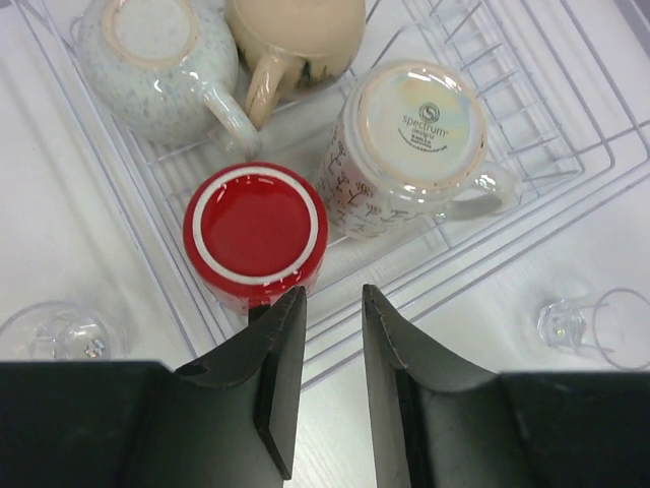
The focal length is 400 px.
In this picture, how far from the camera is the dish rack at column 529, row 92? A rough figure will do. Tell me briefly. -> 41 centimeters from the camera.
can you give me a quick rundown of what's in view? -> a white wire rack holds four upside-down mugs: a pale speckled one, a tan one, a red one and a white one with dark markings. two clear glasses lie on the white surface outside the rack. the dark jaws of a gripper reach in from the bottom.
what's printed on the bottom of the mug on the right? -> it has the word "spectrum" with a small round logo above it.
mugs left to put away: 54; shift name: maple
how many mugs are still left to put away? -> 54 mugs
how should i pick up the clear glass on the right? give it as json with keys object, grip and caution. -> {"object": "clear glass on the right", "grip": "close gently around the sides", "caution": "it's on its side and could roll or break, so use light force"}
